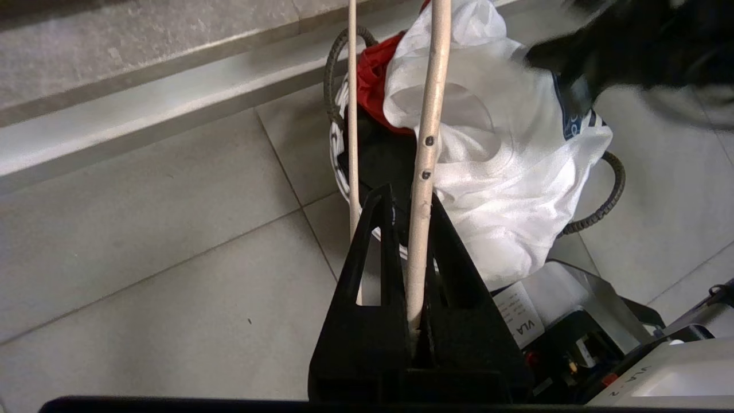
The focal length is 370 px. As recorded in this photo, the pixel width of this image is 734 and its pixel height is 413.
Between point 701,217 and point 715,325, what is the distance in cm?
70.7

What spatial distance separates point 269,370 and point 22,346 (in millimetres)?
442

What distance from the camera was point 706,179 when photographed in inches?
43.79

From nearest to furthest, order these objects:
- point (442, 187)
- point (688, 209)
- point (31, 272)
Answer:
point (442, 187) < point (31, 272) < point (688, 209)

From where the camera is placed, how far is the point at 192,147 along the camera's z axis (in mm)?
773

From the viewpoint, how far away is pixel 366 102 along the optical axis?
0.520 meters

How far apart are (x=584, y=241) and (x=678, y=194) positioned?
1.242 feet

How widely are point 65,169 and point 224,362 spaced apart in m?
0.478

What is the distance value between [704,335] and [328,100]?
675mm

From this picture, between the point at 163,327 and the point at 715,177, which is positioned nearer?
the point at 163,327

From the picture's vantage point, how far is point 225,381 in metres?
0.747

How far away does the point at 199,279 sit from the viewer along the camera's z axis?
0.752 meters

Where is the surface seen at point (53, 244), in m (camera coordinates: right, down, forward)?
(-0.587, 0.063, 0.698)

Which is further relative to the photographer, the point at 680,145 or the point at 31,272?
the point at 680,145

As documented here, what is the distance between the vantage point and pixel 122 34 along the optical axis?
50.2 centimetres

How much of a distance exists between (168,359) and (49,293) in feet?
0.813

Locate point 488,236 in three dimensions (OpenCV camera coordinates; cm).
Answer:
(16.6, 3.5, 50.2)

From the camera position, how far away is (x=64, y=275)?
0.698 meters

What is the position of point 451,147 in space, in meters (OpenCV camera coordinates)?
(0.104, -0.076, 0.450)

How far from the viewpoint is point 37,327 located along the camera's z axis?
2.233 ft

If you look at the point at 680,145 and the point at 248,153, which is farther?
the point at 680,145

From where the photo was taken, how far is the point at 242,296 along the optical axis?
76.9 centimetres

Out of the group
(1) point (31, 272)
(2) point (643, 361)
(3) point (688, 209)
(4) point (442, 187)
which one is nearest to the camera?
(4) point (442, 187)
